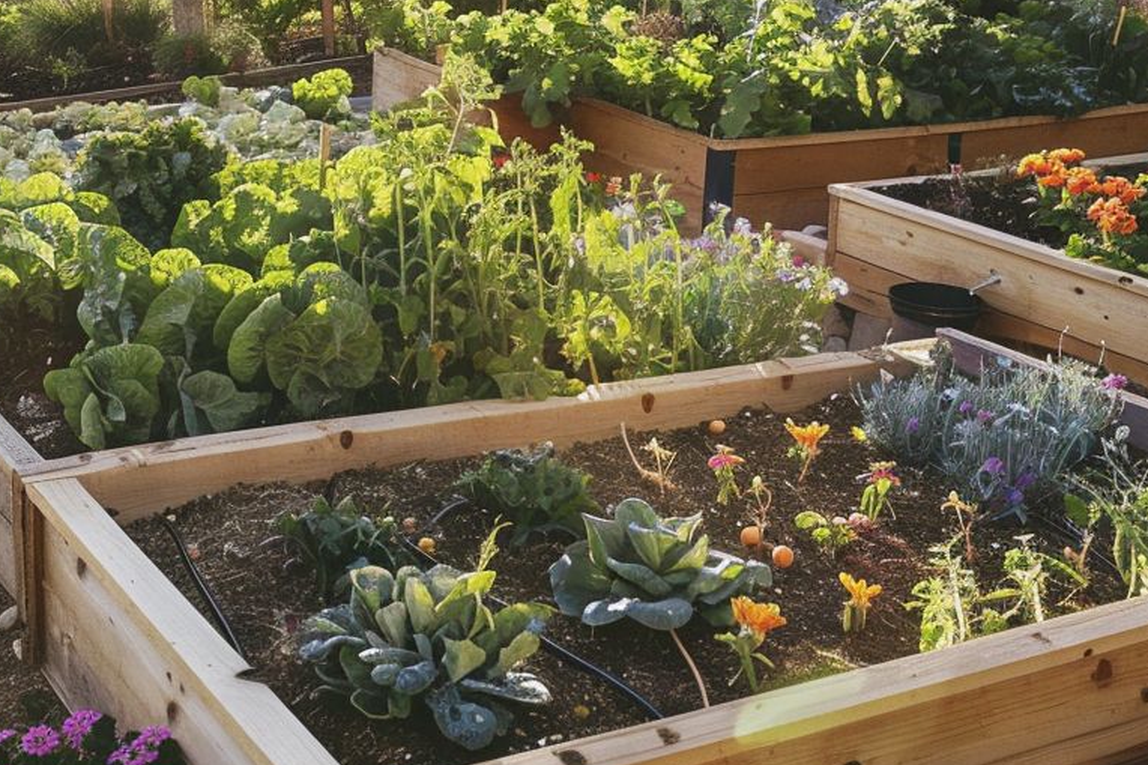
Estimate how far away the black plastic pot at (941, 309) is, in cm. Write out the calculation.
Edges: (888, 301), (981, 311)
Real size ~ 25.8 cm
Apparent size = sqrt((981 - 888)**2 + (311 - 301)**2) = 94 px
Focal length ~ 1550 px
Depth = focal length * real size / apparent size = 1550 * 25.8 / 94 = 425.4 cm
